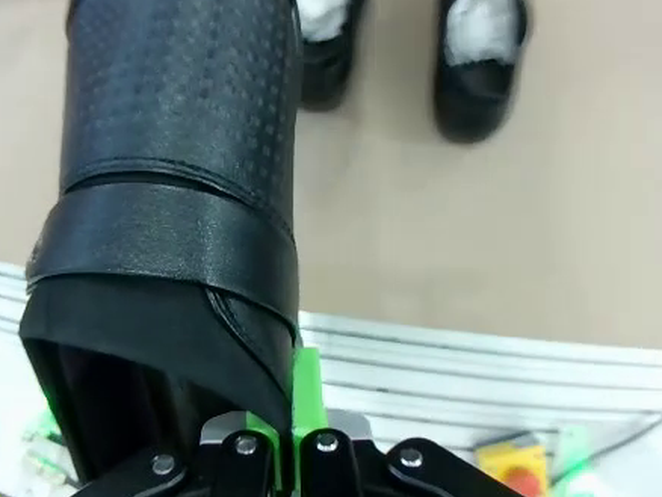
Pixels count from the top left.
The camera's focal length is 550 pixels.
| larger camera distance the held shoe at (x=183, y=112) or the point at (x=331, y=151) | The point at (x=331, y=151) |
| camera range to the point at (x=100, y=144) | 12 cm |
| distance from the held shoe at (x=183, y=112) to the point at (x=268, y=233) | 3 cm |
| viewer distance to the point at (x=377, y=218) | 50 cm |
